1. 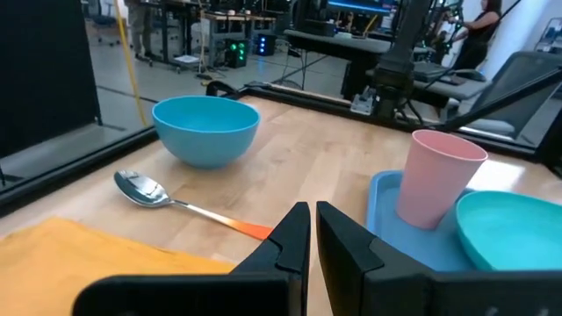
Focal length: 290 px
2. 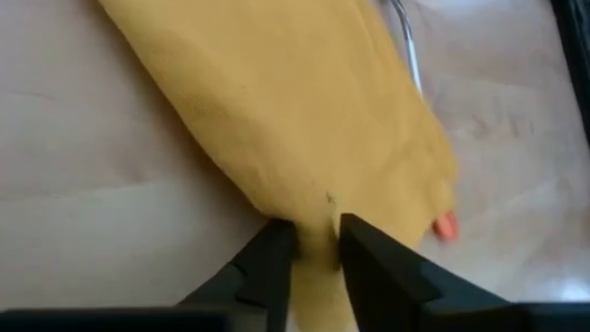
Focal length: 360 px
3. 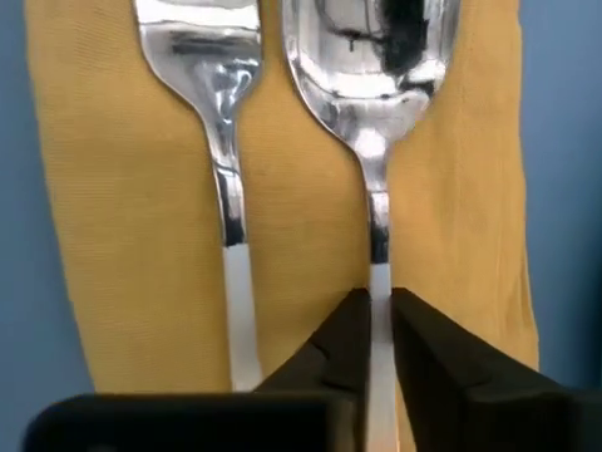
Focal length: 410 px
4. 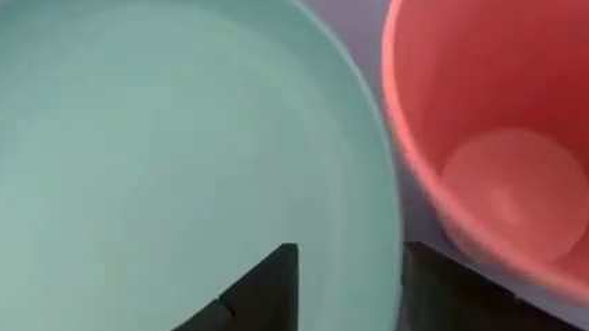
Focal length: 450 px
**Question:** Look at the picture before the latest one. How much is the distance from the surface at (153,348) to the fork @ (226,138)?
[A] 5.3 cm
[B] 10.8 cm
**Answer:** [A] 5.3 cm

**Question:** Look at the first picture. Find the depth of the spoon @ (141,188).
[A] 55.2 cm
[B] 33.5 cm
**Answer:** [B] 33.5 cm

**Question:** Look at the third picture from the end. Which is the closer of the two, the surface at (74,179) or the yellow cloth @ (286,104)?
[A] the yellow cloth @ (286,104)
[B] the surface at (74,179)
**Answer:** [B] the surface at (74,179)

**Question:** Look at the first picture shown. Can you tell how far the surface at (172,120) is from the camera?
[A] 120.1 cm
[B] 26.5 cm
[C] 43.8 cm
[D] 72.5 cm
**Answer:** [C] 43.8 cm

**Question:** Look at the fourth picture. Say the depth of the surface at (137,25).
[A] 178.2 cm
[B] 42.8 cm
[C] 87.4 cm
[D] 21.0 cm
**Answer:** [D] 21.0 cm

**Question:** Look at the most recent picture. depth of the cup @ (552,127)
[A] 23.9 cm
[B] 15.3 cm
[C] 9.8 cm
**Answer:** [B] 15.3 cm

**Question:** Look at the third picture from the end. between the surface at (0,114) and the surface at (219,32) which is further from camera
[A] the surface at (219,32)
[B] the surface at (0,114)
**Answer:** [A] the surface at (219,32)

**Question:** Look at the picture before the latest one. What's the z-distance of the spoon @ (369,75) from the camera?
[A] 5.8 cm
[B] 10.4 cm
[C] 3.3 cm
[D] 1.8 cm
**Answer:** [B] 10.4 cm

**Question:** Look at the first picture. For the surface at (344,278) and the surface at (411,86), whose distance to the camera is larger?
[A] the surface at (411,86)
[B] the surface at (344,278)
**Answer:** [A] the surface at (411,86)

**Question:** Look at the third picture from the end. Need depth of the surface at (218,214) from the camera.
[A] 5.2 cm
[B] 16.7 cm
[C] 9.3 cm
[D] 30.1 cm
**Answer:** [C] 9.3 cm

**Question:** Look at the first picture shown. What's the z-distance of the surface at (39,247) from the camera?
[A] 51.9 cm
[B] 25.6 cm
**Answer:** [B] 25.6 cm

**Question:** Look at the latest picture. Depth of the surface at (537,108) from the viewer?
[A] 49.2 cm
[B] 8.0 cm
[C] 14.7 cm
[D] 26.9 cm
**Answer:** [C] 14.7 cm

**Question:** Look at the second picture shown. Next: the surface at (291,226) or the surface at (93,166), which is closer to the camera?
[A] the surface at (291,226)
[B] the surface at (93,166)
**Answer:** [B] the surface at (93,166)

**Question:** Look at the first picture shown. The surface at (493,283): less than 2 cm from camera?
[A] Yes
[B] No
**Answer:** [B] No

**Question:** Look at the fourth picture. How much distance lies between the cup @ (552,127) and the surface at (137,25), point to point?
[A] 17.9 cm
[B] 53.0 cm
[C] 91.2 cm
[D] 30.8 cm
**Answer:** [A] 17.9 cm

